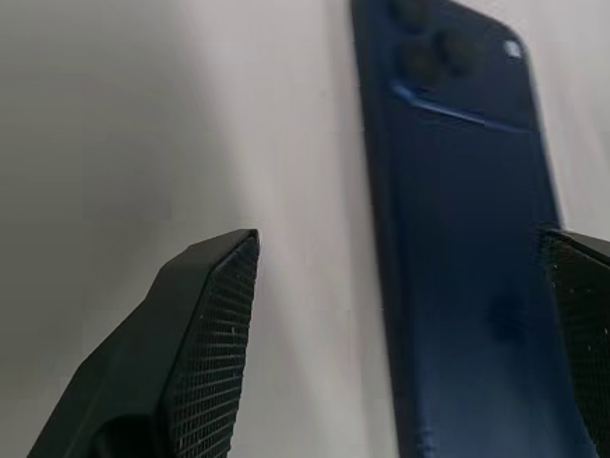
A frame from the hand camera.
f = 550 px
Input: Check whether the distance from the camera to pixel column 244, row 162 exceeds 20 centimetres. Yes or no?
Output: No.
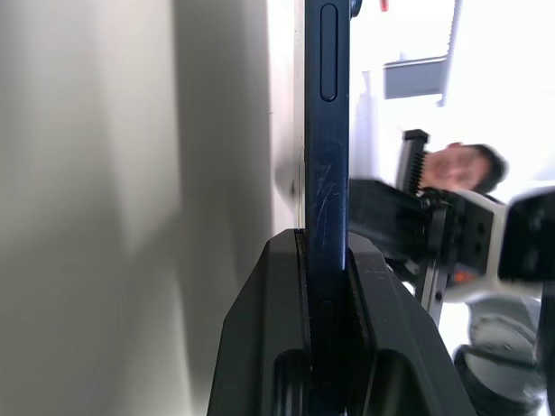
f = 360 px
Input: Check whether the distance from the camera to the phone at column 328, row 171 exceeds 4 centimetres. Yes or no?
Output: Yes.
